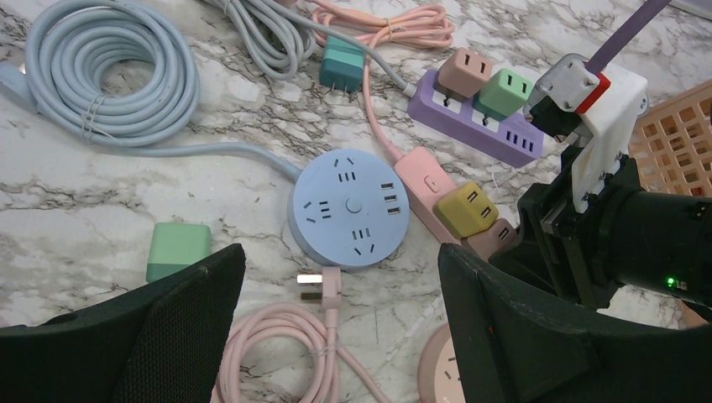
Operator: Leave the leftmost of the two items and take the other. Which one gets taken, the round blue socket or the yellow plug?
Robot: the yellow plug
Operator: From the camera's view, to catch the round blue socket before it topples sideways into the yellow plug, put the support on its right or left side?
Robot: right
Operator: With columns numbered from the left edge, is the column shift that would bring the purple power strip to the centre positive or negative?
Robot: negative
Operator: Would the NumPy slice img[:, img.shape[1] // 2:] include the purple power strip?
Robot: yes
